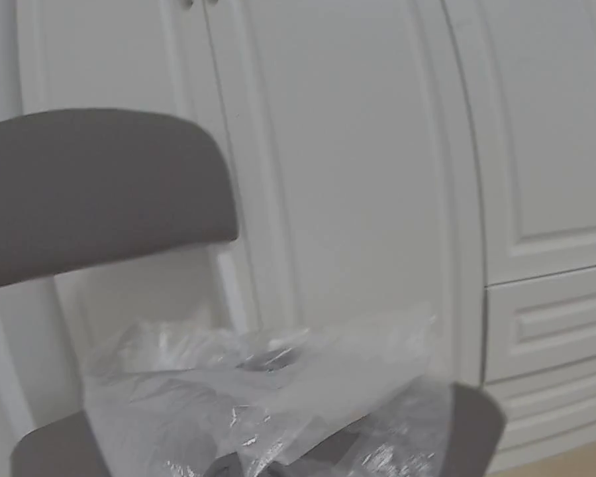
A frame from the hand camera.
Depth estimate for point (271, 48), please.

From where the picture was taken, point (271, 48) is about 53.1 cm away.

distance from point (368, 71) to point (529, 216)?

In the real scene, point (368, 71) and point (529, 216) are separated by 36.6 cm, point to point.

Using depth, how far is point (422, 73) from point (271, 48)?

The distance separating point (422, 73) and point (271, 48) is roughly 24.6 cm.

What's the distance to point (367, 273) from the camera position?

In this image, the depth of point (367, 273) is roughly 56.7 cm.

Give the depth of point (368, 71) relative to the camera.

Looking through the camera, point (368, 71) is about 53.6 cm away.

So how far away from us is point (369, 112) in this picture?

Point (369, 112) has a depth from the camera of 54.2 cm.

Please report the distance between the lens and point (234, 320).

Point (234, 320) lies at roughly 50.8 cm from the camera.

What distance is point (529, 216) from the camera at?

Point (529, 216) lies at roughly 55.9 cm from the camera.

